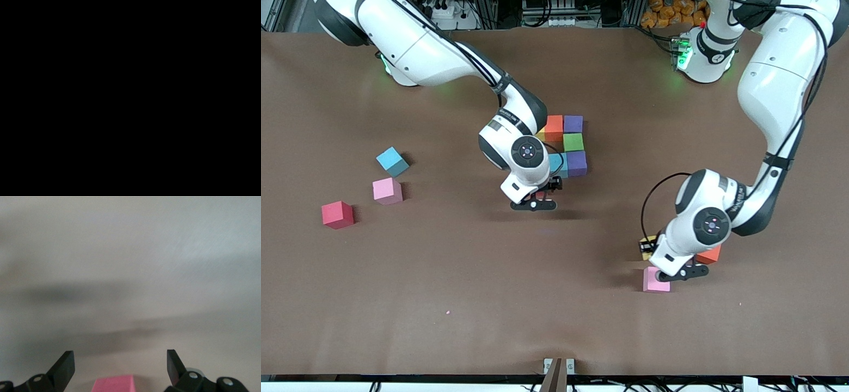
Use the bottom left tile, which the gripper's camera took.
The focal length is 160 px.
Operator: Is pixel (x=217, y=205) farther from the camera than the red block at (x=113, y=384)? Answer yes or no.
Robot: No
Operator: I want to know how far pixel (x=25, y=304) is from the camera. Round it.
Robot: ~0.24 metres
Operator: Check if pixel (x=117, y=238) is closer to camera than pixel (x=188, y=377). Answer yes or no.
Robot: No
